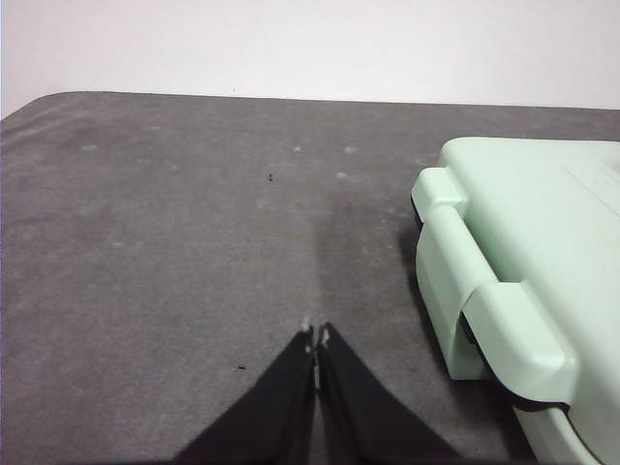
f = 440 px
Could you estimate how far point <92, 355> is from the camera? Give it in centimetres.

25.7

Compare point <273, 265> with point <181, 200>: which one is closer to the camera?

point <273, 265>

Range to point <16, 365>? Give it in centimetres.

24.8

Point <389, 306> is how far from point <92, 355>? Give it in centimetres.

18.7

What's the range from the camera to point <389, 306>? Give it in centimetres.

30.3

